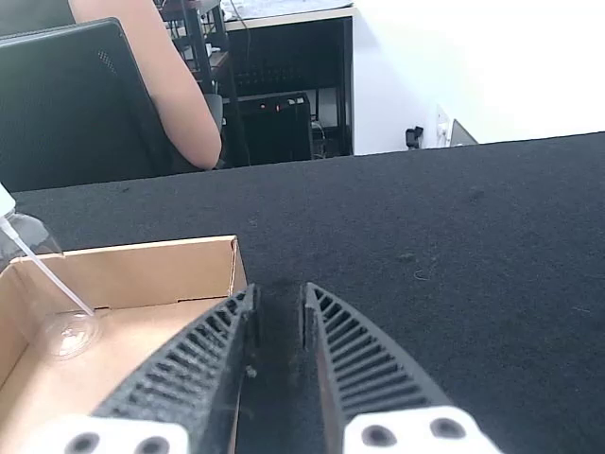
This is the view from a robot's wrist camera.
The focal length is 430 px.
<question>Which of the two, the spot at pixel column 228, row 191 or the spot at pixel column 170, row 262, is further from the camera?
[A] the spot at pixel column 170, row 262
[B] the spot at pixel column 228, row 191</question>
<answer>B</answer>
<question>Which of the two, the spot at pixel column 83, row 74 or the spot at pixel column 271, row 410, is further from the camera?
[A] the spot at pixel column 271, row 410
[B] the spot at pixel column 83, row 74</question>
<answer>B</answer>
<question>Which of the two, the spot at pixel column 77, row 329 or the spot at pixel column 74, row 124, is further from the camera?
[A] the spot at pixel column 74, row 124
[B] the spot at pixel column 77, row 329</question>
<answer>A</answer>
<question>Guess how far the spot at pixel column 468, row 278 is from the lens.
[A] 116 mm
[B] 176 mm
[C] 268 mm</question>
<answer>C</answer>
